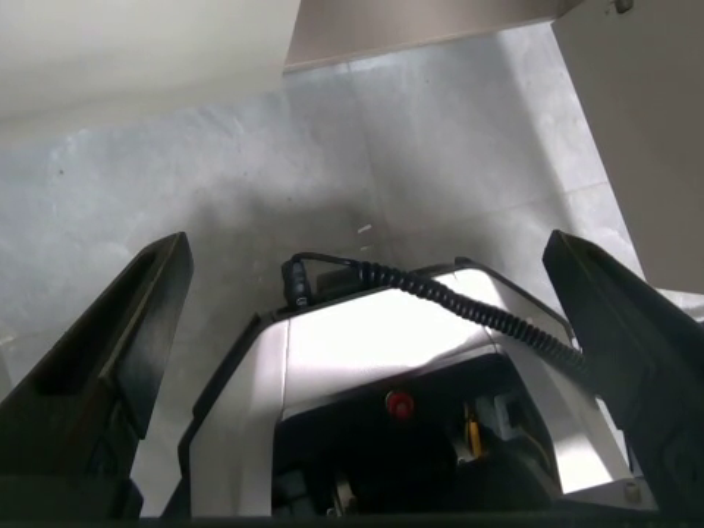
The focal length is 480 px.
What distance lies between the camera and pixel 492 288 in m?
0.484

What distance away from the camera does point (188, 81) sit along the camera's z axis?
45.6 centimetres

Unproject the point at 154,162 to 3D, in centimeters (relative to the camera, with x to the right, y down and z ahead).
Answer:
(-25.6, -13.3, 61.4)

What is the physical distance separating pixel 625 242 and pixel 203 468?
2.456 ft

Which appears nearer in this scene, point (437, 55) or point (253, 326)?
point (253, 326)

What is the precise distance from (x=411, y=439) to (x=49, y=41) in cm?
46.0

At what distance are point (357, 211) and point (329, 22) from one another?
252mm

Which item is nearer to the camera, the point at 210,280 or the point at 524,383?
the point at 524,383

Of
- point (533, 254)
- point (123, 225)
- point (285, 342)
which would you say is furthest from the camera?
point (533, 254)

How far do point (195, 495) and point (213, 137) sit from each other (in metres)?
0.430

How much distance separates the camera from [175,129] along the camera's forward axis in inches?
24.23

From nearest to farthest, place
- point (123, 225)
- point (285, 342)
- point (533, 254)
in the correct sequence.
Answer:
point (285, 342)
point (123, 225)
point (533, 254)

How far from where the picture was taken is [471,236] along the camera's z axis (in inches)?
29.57

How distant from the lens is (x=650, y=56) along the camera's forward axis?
528mm

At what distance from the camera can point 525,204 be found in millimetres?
768

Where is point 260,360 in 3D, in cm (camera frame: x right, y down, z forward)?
(-8.6, 9.1, 45.0)

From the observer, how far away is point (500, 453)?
0.504 meters

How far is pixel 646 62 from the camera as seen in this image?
53.4 cm

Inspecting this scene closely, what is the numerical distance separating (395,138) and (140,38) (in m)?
0.415

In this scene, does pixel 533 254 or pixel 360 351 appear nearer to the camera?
pixel 360 351

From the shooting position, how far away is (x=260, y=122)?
64.0 centimetres

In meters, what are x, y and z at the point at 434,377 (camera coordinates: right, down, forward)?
(0.086, 0.117, 0.495)

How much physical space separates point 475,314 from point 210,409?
27.6cm
